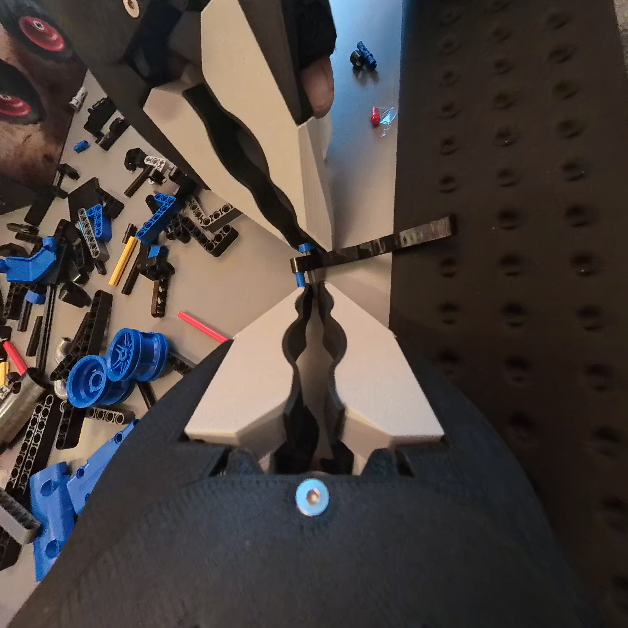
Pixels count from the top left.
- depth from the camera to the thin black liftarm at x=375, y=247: 0.136 metres
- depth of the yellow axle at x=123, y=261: 0.198 metres
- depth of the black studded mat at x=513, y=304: 0.108 metres
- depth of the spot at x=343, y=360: 0.084 metres
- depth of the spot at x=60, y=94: 0.258 metres
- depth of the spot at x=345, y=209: 0.162 metres
